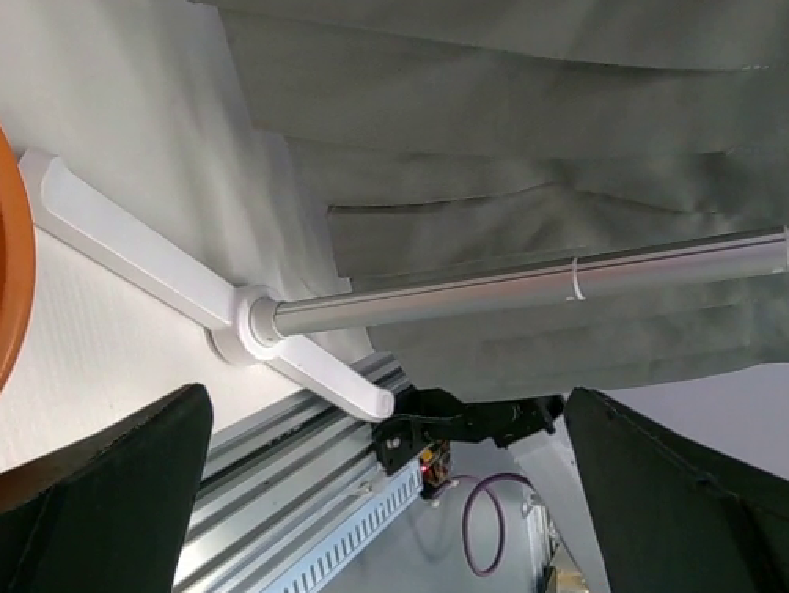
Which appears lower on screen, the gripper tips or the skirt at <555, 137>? In the image, the gripper tips appear lower than the skirt at <555, 137>.
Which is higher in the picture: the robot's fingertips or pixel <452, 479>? In the picture, the robot's fingertips appear higher than pixel <452, 479>.
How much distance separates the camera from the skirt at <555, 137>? The skirt at <555, 137> sits about 13.2 inches away.
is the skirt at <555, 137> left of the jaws no
